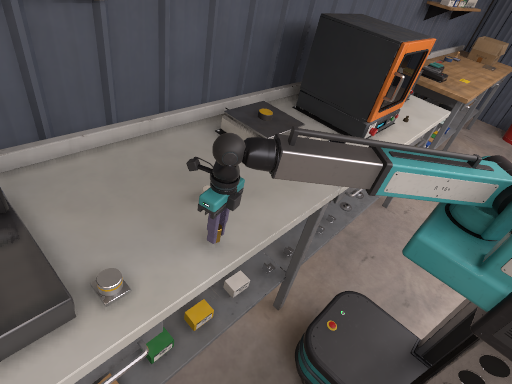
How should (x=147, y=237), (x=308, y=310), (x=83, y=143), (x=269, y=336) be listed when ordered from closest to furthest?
(x=147, y=237), (x=83, y=143), (x=269, y=336), (x=308, y=310)

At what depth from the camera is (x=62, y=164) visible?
1014 millimetres

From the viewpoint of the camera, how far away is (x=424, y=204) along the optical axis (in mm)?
2860

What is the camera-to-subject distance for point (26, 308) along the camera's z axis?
0.585 m

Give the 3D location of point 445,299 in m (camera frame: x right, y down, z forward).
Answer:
(1.231, 0.698, 2.052)

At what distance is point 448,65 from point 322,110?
2.608 metres

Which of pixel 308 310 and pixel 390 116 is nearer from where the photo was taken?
pixel 390 116

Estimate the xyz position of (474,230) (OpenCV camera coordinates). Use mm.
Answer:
(602, 106, 871)

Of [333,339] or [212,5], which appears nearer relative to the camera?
[212,5]

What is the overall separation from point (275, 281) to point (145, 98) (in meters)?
1.025

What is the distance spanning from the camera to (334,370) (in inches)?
51.16

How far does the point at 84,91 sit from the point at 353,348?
147.8cm

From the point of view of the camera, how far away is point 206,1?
1227 mm

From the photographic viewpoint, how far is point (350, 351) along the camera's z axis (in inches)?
54.13

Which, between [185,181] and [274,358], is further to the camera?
[274,358]

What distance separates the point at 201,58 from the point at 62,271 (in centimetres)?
100.7

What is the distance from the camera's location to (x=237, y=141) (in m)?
0.658

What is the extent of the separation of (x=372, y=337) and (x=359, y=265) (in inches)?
28.88

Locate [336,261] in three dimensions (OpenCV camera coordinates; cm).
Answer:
(54.3, 46.8, 212.9)

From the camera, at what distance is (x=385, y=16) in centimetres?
236.7

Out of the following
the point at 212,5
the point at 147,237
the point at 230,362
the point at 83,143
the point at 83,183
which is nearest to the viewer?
the point at 147,237

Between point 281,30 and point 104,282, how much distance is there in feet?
4.739

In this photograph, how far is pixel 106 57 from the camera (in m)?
1.052
